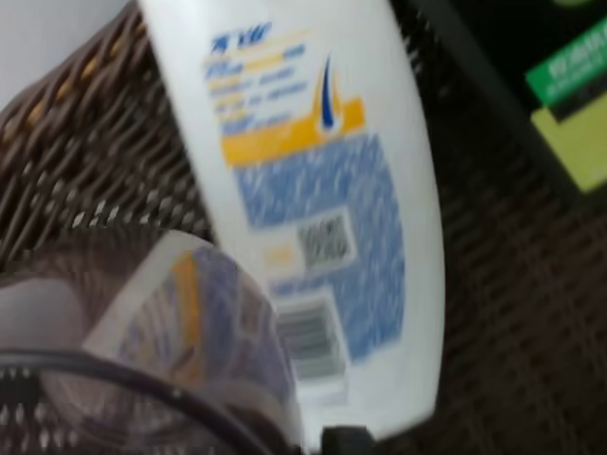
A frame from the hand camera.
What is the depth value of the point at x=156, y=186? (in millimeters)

266 mm

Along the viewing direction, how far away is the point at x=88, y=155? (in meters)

0.247 m

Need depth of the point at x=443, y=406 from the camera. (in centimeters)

25.9 cm

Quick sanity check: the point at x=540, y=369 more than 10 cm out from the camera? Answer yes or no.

yes

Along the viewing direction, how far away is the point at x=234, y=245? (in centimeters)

21.8 cm

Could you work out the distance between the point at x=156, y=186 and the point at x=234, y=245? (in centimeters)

5.9 cm

